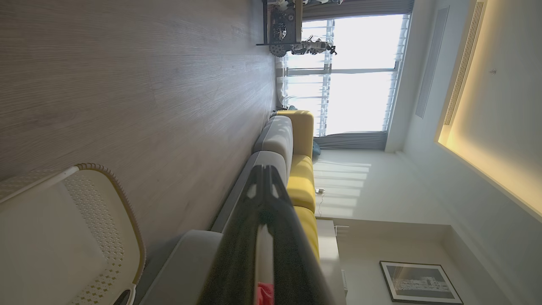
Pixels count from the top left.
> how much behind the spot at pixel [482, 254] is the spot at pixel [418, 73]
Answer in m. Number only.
1.6
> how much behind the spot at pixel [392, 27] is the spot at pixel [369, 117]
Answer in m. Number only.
0.6
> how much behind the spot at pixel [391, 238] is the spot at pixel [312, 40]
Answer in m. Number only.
0.7
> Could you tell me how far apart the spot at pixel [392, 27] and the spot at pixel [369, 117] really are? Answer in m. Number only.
1.6
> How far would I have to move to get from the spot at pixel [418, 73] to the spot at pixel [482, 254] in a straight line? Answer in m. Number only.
2.9
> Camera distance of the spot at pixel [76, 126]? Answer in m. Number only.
0.4
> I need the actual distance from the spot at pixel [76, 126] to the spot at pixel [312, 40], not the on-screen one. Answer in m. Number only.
3.3
